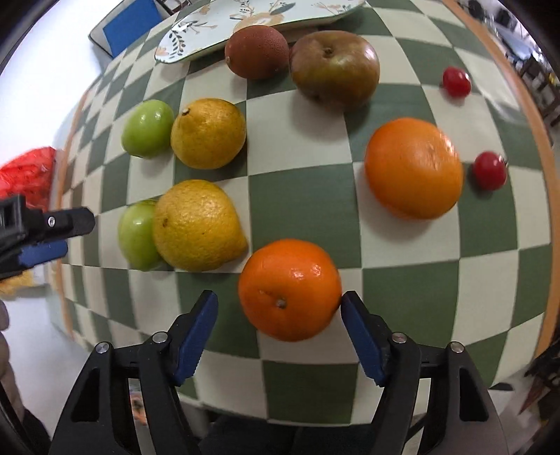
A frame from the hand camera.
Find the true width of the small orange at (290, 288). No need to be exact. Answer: 55 mm
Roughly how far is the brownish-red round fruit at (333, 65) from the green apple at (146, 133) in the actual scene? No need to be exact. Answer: 161 mm
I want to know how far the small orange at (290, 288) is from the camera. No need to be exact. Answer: 102 mm
